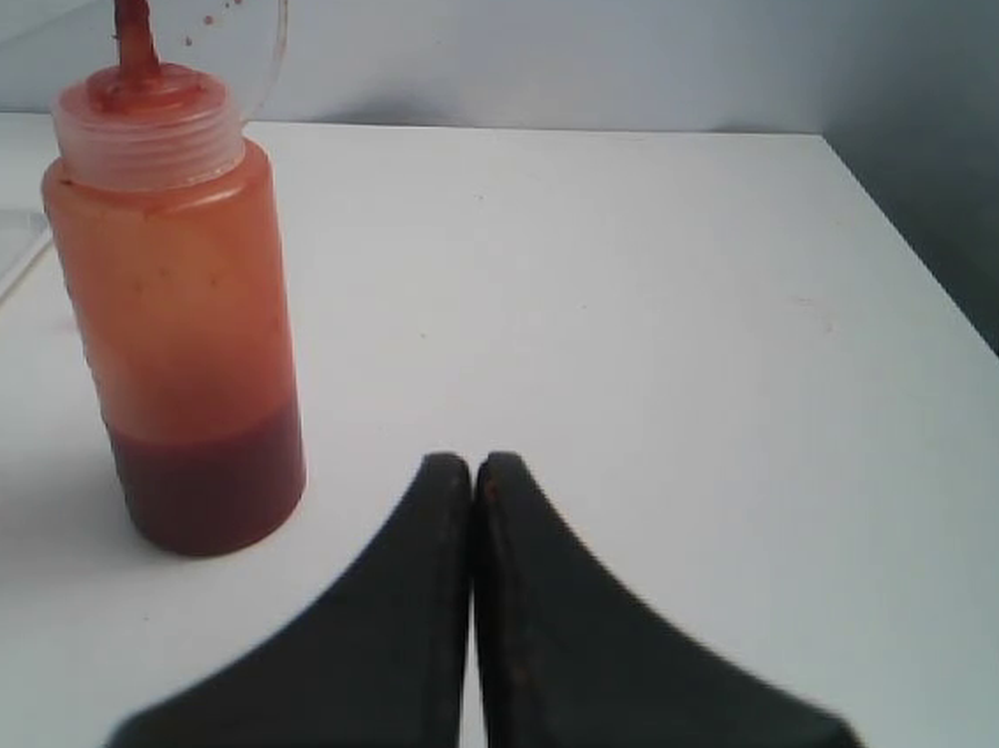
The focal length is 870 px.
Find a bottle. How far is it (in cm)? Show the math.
Pixel: (182, 301)
Opposite edges: (68, 288), (278, 230)
Size in the image = sqrt((278 - 68)**2 + (288 - 230)**2) = 218 px
Actual size ~ 6.7 cm
Depth = focal length * actual size / size in the image = 870 * 6.7 / 218 = 26.7 cm
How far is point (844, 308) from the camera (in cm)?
48.7
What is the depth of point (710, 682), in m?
0.063
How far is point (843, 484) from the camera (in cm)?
36.8
